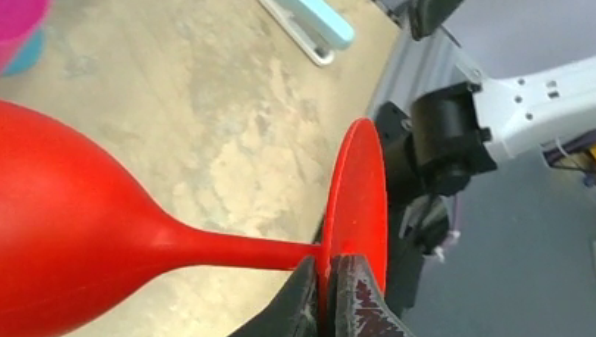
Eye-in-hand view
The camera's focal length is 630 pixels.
(1) farther from camera: point (x=133, y=53) than point (x=16, y=320)? True or false?
Solution: True
(2) Compare point (x=144, y=180) with point (x=440, y=330): which one is closer to the camera?
Solution: point (x=144, y=180)
(3) So how much further back is point (x=456, y=245) than point (x=49, y=37), then, in millimeters? Digits only.
Solution: 185
